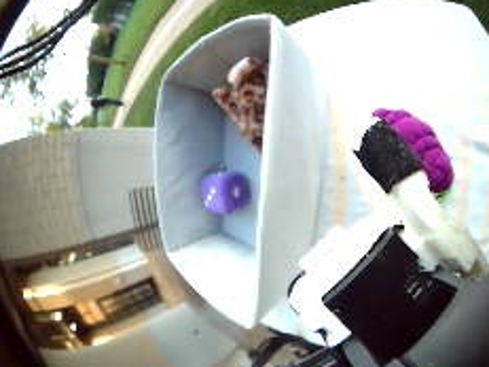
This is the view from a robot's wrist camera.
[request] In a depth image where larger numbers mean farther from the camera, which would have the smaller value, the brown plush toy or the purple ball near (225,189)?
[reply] the brown plush toy
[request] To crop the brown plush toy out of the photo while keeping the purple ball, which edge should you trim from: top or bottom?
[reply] top
